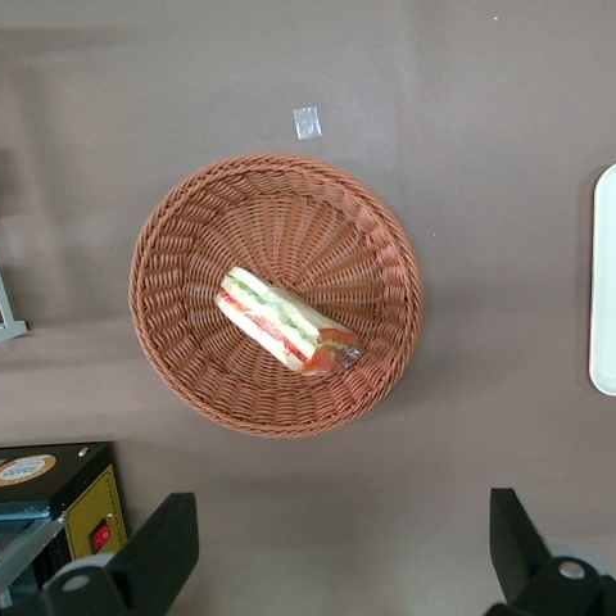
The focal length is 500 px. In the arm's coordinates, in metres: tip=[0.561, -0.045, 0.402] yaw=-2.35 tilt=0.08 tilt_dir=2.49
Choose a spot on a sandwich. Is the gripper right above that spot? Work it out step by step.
Sandwich: pixel (285, 322)
Spot straight below the gripper: (360, 276)
Gap right in the picture ≈ -0.068 m
Gap up in the picture ≈ -0.028 m
Picture right, in the arm's axes = (cos(yaw), sin(yaw)) = (cos(-2.35), sin(-2.35)) = (-0.703, -0.711)
Picture up, in the arm's axes = (-sin(yaw), cos(yaw)) = (0.711, -0.703)
Move = gap right × picture right + gap up × picture up = -0.068 × (-0.703, -0.711) + (-0.028) × (0.711, -0.703) = (0.028, 0.068) m
Target = tip + move = (0.561, -0.045) + (0.028, 0.068) = (0.589, 0.023) m
Length of the move = √(0.028² + 0.068²) = 0.074 m
Lined up (within 0.02 m)? 0.074 ≥ 0.02, so no
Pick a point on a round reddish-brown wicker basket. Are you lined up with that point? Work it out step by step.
Round reddish-brown wicker basket: pixel (175, 353)
Spot straight below the gripper: (360, 276)
Gap right in the picture ≈ -0.199 m
Gap up in the picture ≈ -0.076 m
Picture right, in the arm's axes = (cos(yaw), sin(yaw)) = (cos(-2.35), sin(-2.35)) = (-0.703, -0.711)
Picture up, in the arm's axes = (-sin(yaw), cos(yaw)) = (0.711, -0.703)
Move = gap right × picture right + gap up × picture up = -0.199 × (-0.703, -0.711) + (-0.076) × (0.711, -0.703) = (0.086, 0.195) m
Target = tip + move = (0.561, -0.045) + (0.086, 0.195) = (0.647, 0.150) m
Length of the move = √(0.086² + 0.195²) = 0.213 m
Lined up (within 0.02 m)? 0.213 ≥ 0.02, so no
